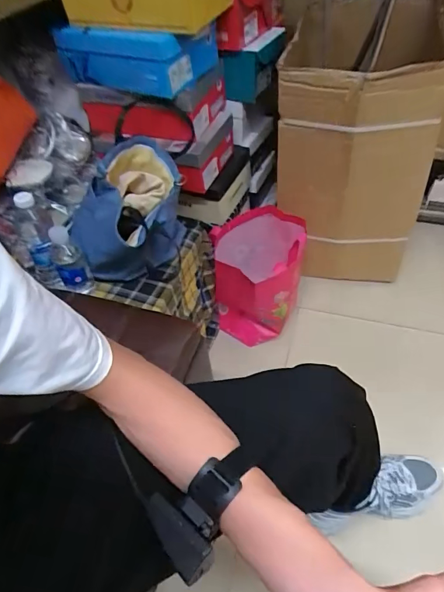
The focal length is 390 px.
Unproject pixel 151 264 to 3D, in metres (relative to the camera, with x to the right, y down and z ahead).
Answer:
(-0.147, -0.066, 0.821)

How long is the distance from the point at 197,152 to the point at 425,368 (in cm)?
79.9

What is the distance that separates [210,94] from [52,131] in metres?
0.418

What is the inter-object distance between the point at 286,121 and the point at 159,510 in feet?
2.864

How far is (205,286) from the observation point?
106.1 centimetres

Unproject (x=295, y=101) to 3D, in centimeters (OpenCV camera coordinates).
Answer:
(16.9, -44.7, 90.7)

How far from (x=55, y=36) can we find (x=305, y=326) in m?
0.980

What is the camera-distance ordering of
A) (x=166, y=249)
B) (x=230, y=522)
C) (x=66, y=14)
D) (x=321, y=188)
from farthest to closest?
1. (x=321, y=188)
2. (x=66, y=14)
3. (x=166, y=249)
4. (x=230, y=522)

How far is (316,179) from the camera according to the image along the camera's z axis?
1.064m

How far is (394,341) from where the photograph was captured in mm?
1095

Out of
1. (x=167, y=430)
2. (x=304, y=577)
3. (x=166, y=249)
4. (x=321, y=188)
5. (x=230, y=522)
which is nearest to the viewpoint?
(x=304, y=577)

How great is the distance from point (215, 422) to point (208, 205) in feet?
2.717

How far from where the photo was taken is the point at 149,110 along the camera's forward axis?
3.105ft

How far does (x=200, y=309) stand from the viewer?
3.483ft

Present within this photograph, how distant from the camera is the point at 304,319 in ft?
3.866

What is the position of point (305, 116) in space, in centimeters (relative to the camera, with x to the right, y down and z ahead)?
(19.5, -41.9, 92.2)

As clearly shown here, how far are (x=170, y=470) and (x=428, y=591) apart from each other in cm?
21.4

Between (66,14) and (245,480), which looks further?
(66,14)

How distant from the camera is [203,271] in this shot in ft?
3.395

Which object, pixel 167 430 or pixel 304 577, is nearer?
pixel 304 577

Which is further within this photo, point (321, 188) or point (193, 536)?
point (321, 188)

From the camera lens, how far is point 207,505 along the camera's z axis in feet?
1.073

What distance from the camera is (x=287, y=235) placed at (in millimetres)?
1019
